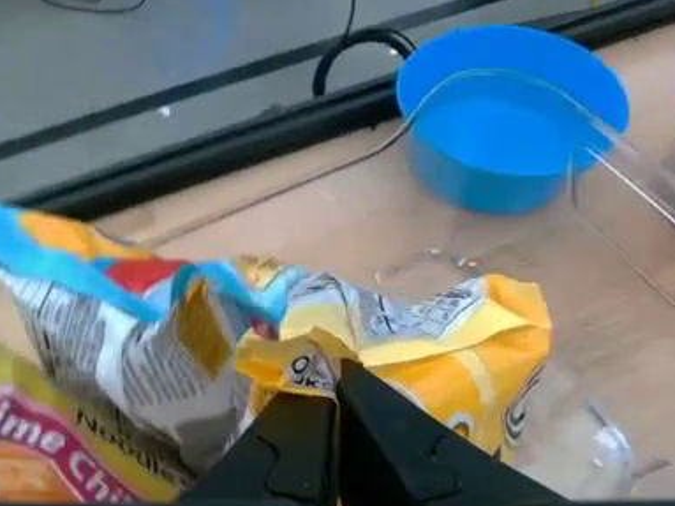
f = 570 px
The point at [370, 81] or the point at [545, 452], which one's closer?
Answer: The point at [545, 452].
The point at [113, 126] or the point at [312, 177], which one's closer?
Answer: The point at [312, 177].
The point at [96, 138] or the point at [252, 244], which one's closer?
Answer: The point at [252, 244].
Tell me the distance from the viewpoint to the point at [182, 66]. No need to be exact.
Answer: Approximately 159 cm.
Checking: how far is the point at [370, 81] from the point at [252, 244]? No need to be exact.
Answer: Approximately 13 cm.
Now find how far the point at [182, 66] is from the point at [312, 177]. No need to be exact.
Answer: Approximately 141 cm.
